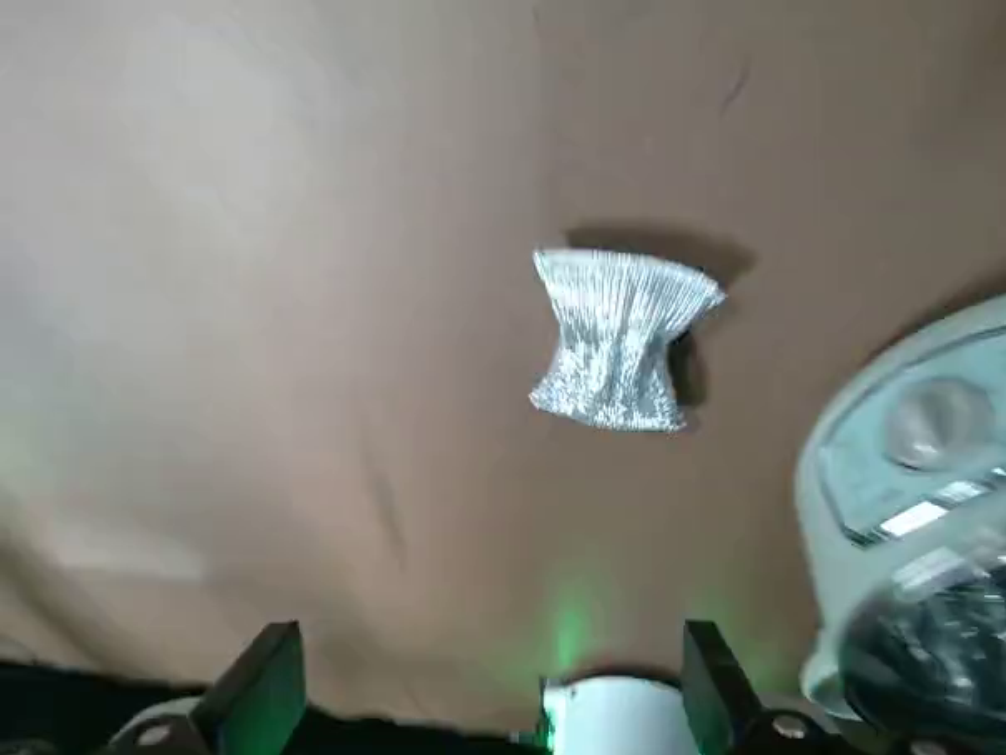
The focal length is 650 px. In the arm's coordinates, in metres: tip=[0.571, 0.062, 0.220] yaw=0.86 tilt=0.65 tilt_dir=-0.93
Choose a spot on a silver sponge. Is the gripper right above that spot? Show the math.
Silver sponge: at (622, 303)
Where the gripper would land: (585, 216)
Offset right in the picture ≈ 0.021 m
Offset up in the picture ≈ -0.037 m
Picture right, in the arm's axes = (cos(yaw), sin(yaw)) = (cos(0.86), sin(0.86)) = (0.652, 0.758)
Picture up, in the arm's axes = (-sin(yaw), cos(yaw)) = (-0.758, 0.652)
Move = offset right · picture right + offset up · picture up = 0.021 · (0.652, 0.758) + (-0.037) · (-0.758, 0.652) = (0.042, -0.008) m
Target = tip + move = (0.571, 0.062) + (0.042, -0.008) = (0.613, 0.054) m
Distance to move = √(0.042² + (-0.008)²) = 0.043 m
Lined up (within 0.02 m)? 0.043 ≥ 0.02, so no
